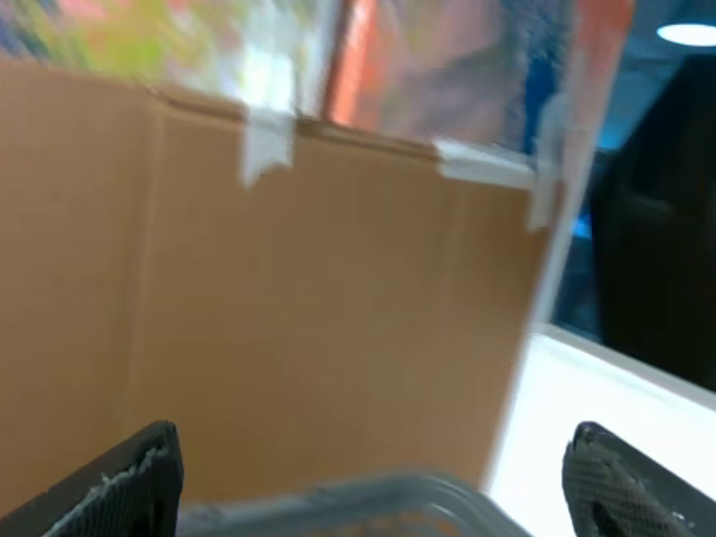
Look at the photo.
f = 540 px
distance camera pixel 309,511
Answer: 482 mm
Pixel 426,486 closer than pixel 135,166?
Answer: no
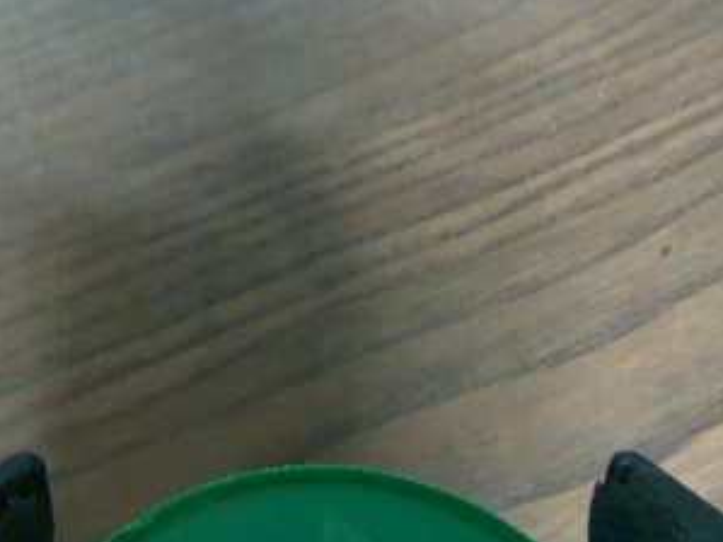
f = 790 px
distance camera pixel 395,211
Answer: 179 mm
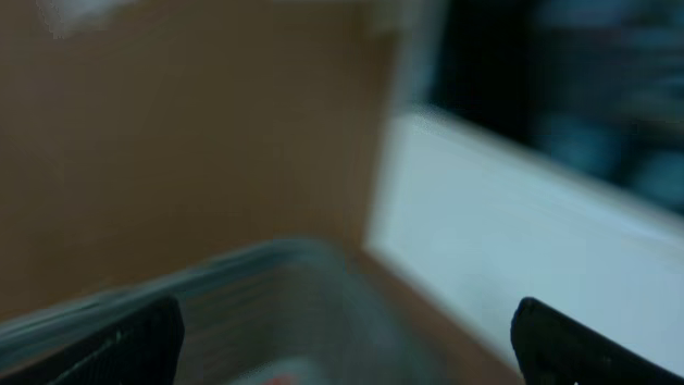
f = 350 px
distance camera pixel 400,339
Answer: 395 mm
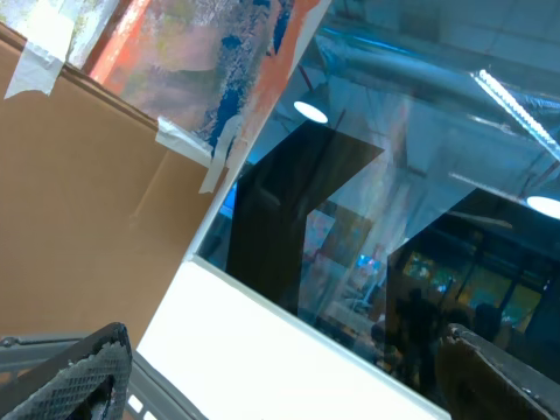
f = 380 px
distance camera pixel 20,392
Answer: 62 mm
